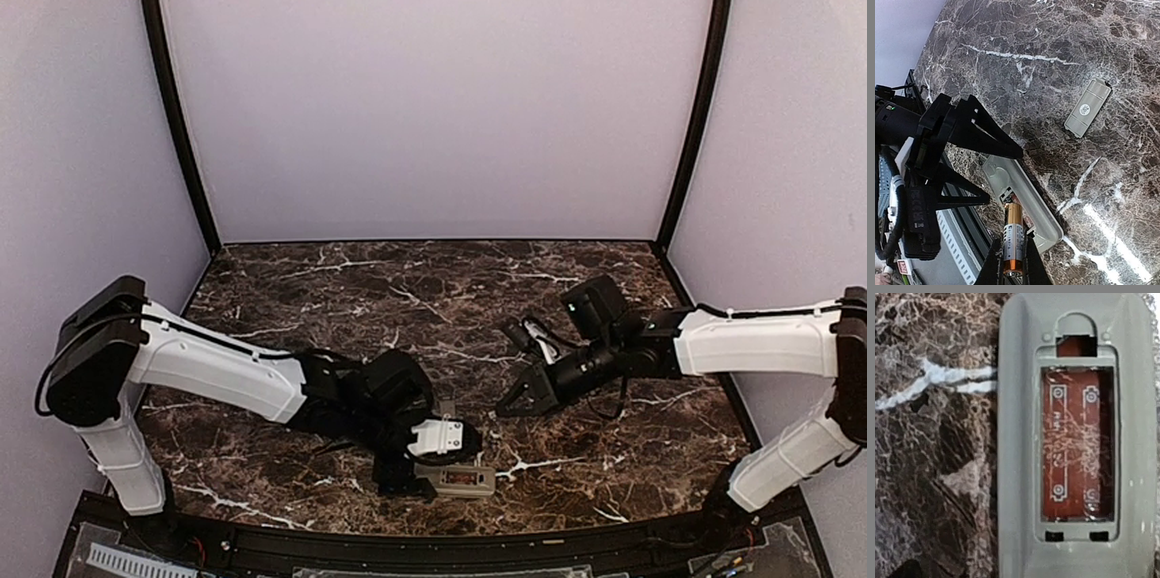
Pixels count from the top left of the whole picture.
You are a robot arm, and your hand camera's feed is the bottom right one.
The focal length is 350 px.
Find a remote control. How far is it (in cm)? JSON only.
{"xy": [1071, 556], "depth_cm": 9.2}
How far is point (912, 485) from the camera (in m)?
0.120
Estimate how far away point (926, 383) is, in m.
0.125
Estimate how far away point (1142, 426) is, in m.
0.099
